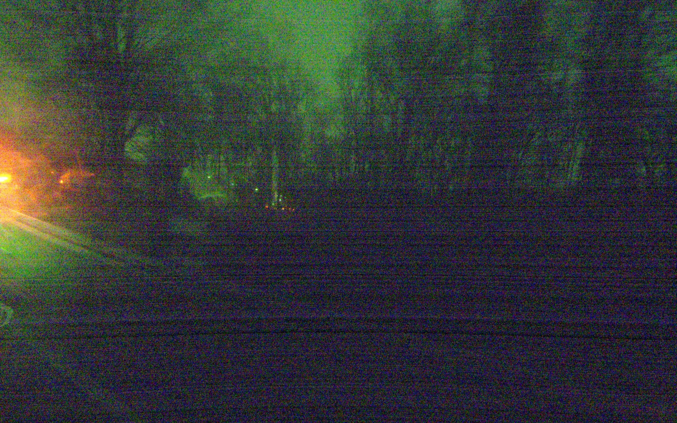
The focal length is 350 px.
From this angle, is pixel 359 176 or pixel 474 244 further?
pixel 474 244

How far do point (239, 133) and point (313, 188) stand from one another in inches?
598

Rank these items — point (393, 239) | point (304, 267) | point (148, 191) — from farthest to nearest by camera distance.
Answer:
point (148, 191), point (304, 267), point (393, 239)

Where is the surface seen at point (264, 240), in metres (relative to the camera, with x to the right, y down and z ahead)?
(-1.86, 0.47, 8.65)

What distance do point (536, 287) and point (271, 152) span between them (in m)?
7.08

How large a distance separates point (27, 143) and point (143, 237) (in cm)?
2411

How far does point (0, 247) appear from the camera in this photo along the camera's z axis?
6.86 meters

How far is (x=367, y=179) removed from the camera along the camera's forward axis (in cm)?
717

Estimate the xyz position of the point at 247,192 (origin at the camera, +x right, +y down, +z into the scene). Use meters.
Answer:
(-2.47, -0.72, 9.30)

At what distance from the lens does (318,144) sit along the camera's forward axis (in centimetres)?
920

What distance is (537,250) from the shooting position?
8.07 meters

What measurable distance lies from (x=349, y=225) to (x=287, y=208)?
5.09 ft

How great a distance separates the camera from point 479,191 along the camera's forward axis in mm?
10263

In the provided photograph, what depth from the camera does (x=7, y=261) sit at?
6020mm

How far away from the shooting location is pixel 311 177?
789 centimetres

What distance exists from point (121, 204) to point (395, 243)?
1367 centimetres

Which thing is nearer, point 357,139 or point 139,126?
point 357,139

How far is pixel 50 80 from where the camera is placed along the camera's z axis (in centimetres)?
1154

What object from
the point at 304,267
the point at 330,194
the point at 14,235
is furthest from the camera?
the point at 14,235

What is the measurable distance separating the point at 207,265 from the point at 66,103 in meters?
21.0

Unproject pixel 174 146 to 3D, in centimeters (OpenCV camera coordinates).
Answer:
(-754, -325, 1583)

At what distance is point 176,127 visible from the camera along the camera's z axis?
15.4 meters

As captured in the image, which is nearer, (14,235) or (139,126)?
(14,235)
